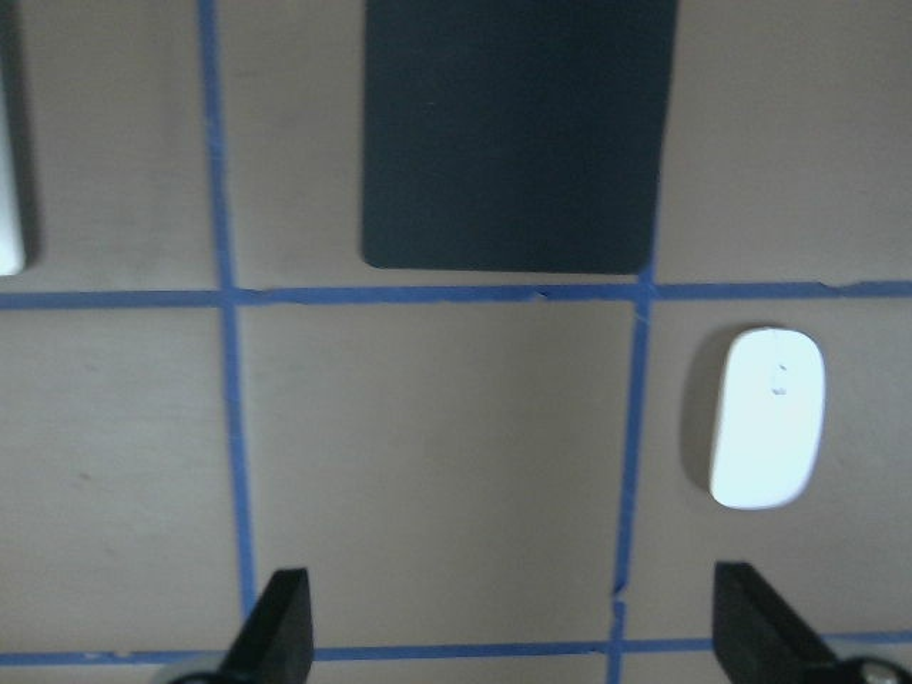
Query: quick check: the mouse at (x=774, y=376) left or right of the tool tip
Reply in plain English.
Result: Relative to the gripper, the mouse at (x=774, y=376) is on the right.
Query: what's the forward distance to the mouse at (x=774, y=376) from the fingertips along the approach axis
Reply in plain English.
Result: The approach depth from the fingertips to the mouse at (x=774, y=376) is about 216 millimeters.
